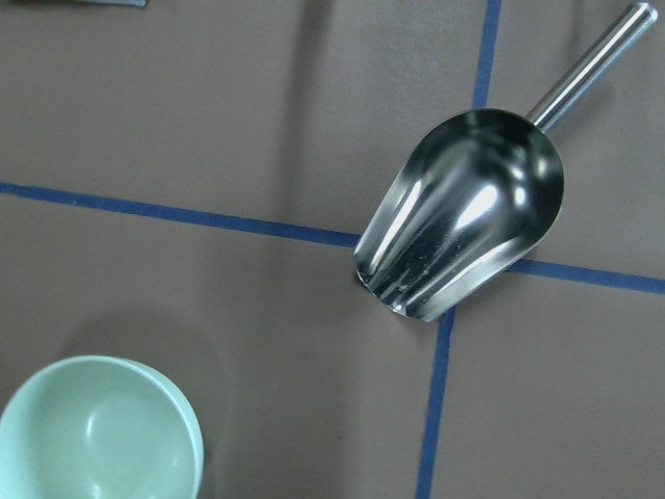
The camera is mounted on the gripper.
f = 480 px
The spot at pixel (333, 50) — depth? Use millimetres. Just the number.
353

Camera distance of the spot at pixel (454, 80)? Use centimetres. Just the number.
34.3

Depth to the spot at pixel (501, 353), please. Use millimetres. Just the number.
330

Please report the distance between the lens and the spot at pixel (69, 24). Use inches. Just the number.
14.8

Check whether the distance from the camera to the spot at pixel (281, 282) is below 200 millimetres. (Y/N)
N.

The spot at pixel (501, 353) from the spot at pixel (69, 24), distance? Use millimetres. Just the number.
409

